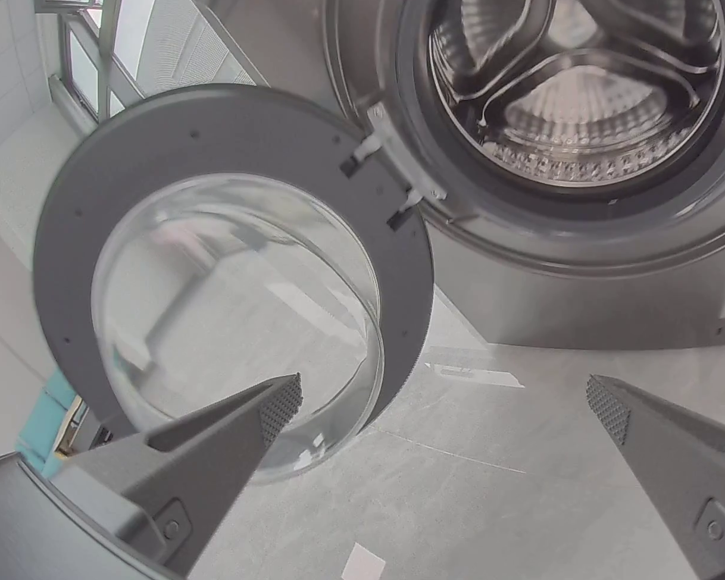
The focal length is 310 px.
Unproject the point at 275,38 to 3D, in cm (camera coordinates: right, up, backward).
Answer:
(-10.7, 25.3, -25.9)

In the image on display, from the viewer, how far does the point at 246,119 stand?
241 mm

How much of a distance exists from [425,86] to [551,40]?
0.288m

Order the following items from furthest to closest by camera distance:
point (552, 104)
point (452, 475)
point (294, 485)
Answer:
point (294, 485)
point (452, 475)
point (552, 104)

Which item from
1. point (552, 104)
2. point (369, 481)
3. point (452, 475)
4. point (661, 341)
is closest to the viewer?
point (661, 341)

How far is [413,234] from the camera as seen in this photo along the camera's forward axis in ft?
1.100

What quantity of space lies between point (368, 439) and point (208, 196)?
0.648 meters

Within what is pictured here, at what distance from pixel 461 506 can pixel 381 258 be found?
470 mm

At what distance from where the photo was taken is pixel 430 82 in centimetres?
26.1

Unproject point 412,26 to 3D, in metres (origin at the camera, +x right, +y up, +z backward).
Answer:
(0.030, 0.209, -0.189)

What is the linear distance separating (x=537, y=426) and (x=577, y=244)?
1.154ft

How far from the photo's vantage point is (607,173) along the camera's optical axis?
0.283 metres

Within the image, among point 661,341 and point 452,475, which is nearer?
point 661,341

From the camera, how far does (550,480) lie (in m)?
0.408

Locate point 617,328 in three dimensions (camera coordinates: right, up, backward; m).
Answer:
(0.379, -0.079, -0.375)

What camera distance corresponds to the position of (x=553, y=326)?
45.1 cm

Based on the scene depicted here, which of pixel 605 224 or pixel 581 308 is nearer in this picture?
pixel 605 224

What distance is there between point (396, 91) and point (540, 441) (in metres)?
0.566

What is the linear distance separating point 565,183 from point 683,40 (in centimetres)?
31.0

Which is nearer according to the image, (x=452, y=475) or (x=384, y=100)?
(x=384, y=100)

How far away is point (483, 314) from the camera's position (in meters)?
0.531

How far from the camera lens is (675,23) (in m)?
0.175

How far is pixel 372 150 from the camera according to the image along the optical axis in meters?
0.294
